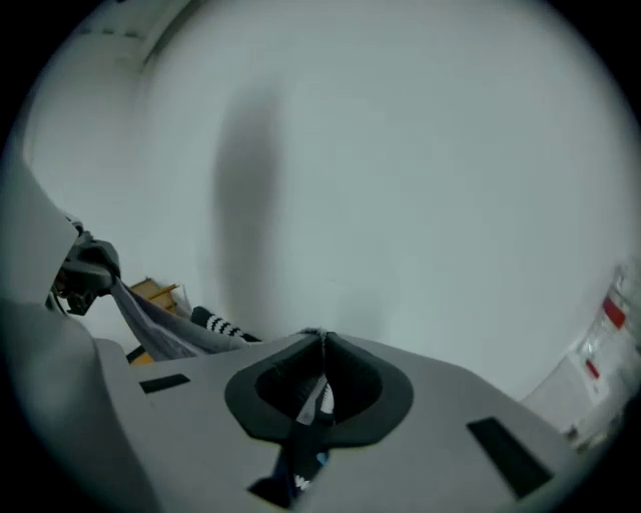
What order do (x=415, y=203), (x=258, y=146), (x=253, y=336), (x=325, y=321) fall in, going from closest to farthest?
(x=415, y=203) < (x=258, y=146) < (x=325, y=321) < (x=253, y=336)

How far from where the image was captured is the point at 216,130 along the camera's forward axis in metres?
0.334

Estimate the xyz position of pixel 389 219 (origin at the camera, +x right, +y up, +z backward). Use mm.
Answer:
(133, 74, -285)

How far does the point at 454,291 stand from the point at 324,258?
31.9 centimetres

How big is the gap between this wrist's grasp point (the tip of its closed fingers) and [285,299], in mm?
374

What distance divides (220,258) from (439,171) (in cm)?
68.8

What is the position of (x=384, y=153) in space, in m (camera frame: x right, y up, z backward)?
(0.117, 0.197, -0.245)

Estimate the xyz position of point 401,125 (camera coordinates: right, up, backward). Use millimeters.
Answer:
(149, 249, -215)

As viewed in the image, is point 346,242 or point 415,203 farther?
point 346,242

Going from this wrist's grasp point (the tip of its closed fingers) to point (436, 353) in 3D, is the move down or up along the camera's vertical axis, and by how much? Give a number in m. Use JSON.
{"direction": "down", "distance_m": 0.231}

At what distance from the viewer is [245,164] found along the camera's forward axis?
0.346m

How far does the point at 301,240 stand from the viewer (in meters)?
0.368

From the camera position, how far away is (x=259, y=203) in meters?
0.373

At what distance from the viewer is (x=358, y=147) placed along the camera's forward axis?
257 mm

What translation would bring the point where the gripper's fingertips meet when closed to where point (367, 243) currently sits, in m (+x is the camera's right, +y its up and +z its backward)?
(0.102, 0.081, -0.211)

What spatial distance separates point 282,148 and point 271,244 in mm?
246

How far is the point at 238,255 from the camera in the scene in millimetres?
466

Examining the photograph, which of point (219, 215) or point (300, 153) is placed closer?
point (300, 153)

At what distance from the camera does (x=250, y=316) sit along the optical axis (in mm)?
562

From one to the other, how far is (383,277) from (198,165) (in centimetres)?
69.3

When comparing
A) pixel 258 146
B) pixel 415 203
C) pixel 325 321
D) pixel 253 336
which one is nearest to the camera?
pixel 415 203

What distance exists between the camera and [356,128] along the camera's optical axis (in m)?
0.243

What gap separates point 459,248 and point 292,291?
1.407 feet

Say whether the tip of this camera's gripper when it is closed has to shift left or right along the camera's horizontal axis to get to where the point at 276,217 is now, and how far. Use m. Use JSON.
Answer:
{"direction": "left", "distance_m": 0.110}

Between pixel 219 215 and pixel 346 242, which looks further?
pixel 219 215

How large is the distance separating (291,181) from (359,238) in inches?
7.91

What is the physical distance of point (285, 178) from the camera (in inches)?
12.85
